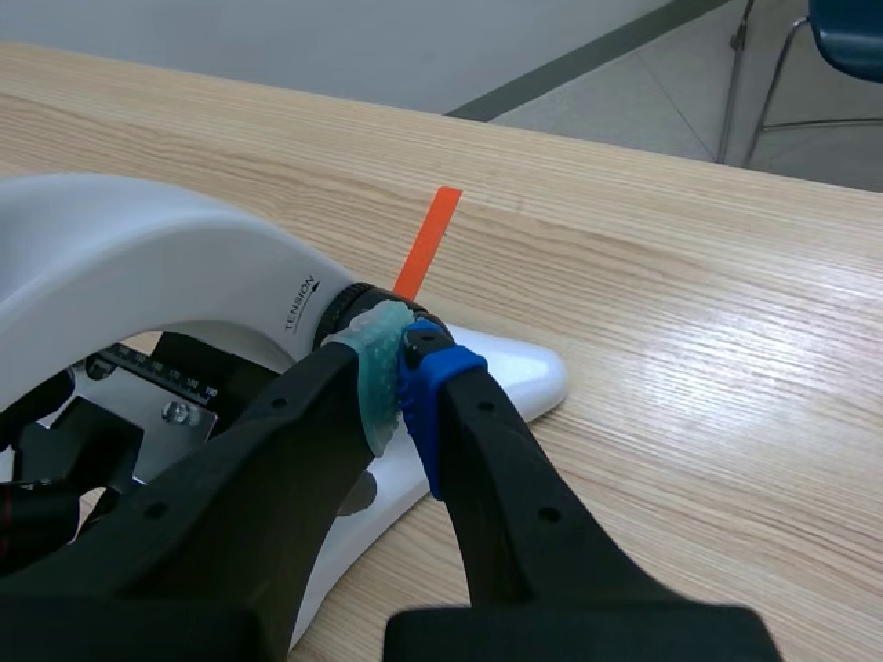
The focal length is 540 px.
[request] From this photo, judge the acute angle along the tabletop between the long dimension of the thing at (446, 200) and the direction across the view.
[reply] approx. 66 deg
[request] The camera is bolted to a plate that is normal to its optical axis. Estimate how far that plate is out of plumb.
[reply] approx. 66 deg
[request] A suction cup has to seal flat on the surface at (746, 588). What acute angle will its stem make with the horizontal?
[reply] approx. 90 deg
